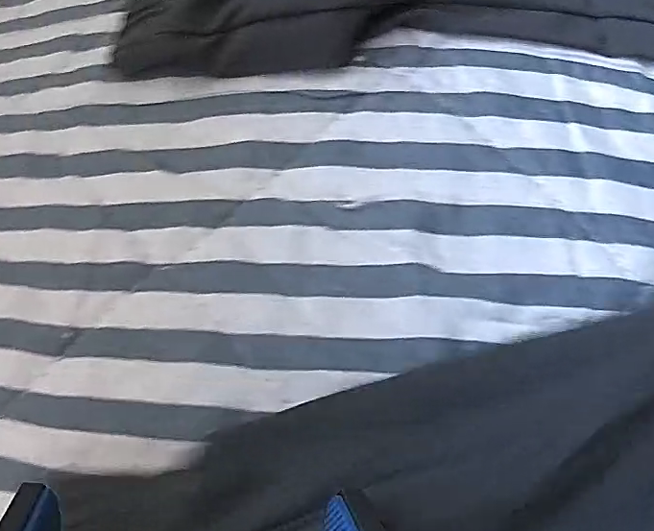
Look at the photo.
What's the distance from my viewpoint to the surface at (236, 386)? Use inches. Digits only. 7.3
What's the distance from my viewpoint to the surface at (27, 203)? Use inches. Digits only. 8.8
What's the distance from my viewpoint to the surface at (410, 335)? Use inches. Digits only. 7.3
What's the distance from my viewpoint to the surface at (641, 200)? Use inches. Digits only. 7.8
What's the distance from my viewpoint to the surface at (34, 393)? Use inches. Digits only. 7.5
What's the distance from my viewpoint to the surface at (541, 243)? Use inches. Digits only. 7.7
